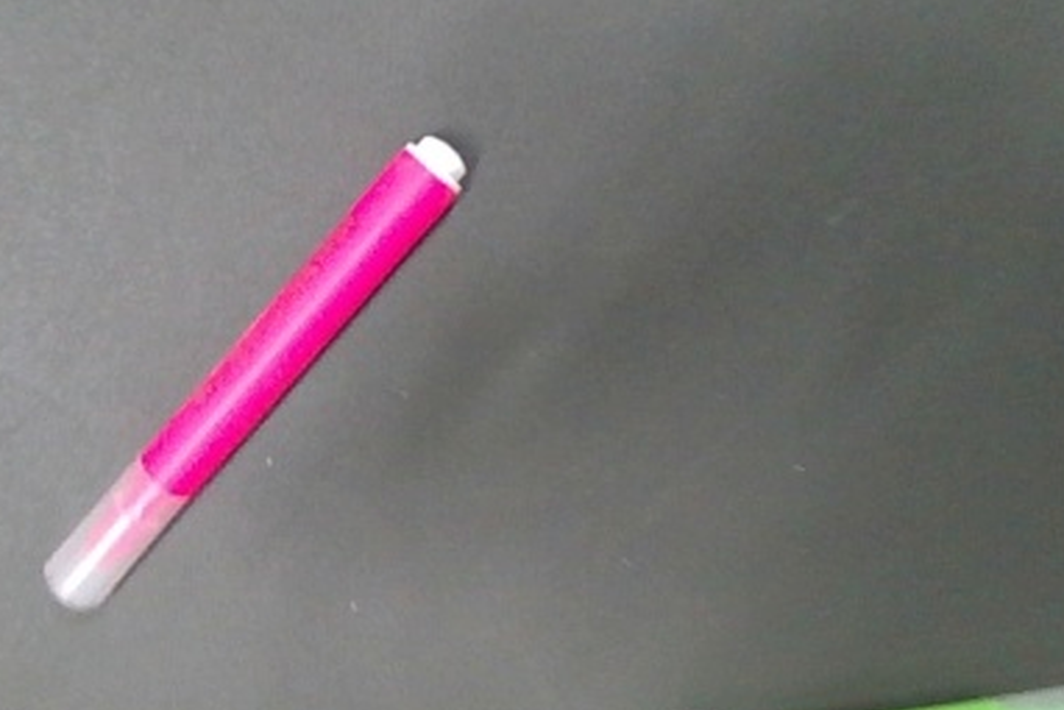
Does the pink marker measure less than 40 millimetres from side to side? Yes.
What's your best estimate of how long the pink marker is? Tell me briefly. Estimated 138 millimetres.
